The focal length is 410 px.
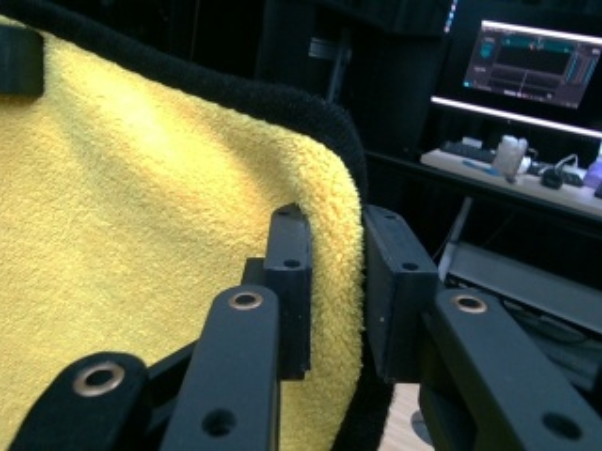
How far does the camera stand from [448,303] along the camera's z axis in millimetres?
68

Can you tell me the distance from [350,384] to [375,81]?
1.889m

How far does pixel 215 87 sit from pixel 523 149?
1.193 metres

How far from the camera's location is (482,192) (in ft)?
3.318

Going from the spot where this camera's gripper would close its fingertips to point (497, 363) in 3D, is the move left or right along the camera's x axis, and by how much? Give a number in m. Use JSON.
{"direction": "right", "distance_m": 0.018}

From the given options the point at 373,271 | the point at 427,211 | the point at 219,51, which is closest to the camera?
the point at 373,271

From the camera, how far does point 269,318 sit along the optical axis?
63 millimetres

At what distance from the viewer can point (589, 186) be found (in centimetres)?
121.7

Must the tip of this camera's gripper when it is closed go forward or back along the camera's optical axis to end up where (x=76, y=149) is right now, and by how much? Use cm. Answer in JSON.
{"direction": "forward", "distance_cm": 3.5}

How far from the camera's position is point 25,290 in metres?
0.135

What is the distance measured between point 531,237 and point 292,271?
1.954 m

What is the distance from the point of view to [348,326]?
0.091 metres

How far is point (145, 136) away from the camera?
141mm

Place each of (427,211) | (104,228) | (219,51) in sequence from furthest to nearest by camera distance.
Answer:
(427,211) → (219,51) → (104,228)

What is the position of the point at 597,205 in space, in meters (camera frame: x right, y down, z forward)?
(0.751, -0.050, 1.030)

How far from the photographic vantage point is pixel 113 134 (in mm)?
142

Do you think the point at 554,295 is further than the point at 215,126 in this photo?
Yes

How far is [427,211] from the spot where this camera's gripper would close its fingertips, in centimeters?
193.8

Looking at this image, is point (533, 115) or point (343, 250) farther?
point (533, 115)

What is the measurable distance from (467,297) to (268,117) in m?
0.067

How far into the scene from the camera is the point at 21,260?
0.448ft

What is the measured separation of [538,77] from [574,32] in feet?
0.514

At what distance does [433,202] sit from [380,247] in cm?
194.9

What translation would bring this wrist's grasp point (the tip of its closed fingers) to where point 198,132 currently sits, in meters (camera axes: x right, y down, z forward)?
(-0.044, -0.038, 0.028)

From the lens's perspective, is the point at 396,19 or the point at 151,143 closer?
the point at 151,143

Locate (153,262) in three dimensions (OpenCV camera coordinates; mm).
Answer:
(-45, 11, 123)

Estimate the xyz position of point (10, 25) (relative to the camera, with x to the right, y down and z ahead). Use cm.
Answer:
(-10.7, -7.4, 14.9)
